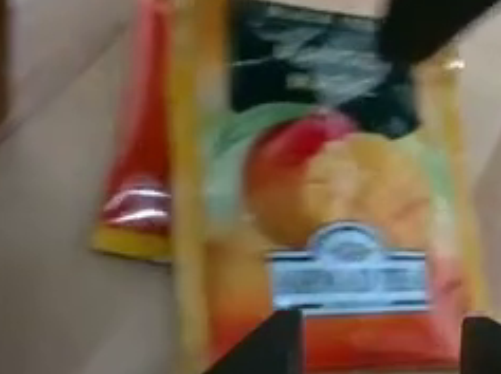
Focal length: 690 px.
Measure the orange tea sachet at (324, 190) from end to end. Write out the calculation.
Physical span ≈ 7.5 cm
Opposite edges: (314, 9), (334, 370)
Span in pixels = √((334 − 314)² + (370 − 9)²) = 362 px
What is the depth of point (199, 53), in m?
0.134
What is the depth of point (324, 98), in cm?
13.7
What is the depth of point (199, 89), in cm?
13.1
